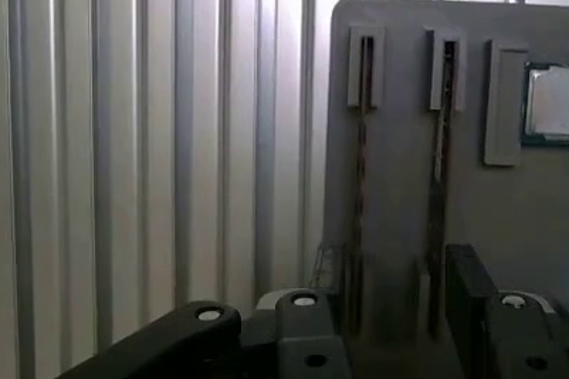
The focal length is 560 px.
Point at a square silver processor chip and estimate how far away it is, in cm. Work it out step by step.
Location: (561, 105)
Opposite edges: (559, 142), (565, 67)
Span in pixels = sqrt((565 - 559)^2 + (142 - 67)^2) = 75 px
Actual span ≈ 3.4 cm
Depth = focal length * actual span / span in pixels = 560 * 3.4 / 75 = 25.4 cm
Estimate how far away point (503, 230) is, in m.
0.27
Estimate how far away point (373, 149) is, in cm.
26.5
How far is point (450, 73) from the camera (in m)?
0.26
